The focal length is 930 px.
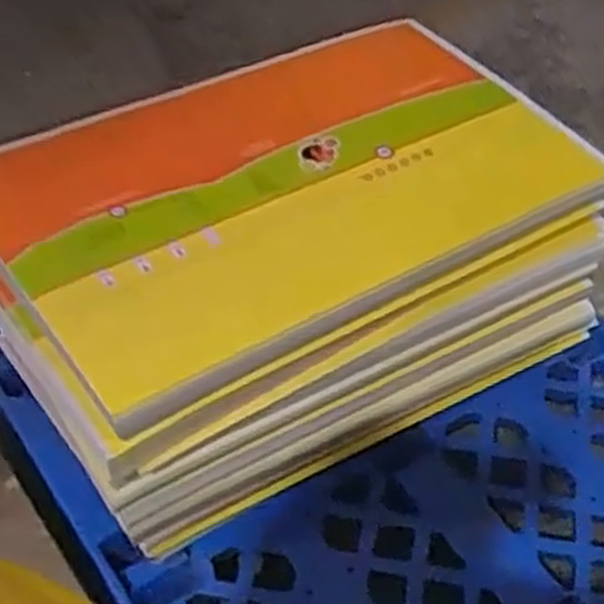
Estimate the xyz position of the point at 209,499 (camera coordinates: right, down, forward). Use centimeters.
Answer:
(-12.1, 26.0, 123.2)

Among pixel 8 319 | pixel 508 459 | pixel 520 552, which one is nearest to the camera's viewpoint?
pixel 8 319

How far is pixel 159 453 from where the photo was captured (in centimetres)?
110.1

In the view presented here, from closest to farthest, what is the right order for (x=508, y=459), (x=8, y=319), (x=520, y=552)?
(x=8, y=319), (x=520, y=552), (x=508, y=459)

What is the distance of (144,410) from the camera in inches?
40.71

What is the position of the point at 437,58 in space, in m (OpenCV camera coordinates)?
(0.208, -0.373, 1.450)

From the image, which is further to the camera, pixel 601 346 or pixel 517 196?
pixel 601 346

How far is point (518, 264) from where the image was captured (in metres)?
1.324

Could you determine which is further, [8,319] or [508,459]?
[508,459]

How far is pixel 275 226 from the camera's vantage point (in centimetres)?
122.6

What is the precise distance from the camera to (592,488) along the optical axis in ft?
4.580

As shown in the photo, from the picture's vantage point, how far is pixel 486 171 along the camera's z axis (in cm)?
128.3

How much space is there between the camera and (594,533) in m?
1.343

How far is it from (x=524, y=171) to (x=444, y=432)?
0.422 meters

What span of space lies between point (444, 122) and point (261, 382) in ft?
1.710

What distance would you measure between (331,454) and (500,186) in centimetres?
44.9

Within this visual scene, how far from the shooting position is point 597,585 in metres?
1.283

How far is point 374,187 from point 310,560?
520mm

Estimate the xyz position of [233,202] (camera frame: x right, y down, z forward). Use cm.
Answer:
(-8.4, -12.3, 118.7)

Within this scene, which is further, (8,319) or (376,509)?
(376,509)

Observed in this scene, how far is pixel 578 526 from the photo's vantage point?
134.7 cm

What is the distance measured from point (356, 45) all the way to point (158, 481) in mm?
678

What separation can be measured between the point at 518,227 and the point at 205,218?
1.388ft
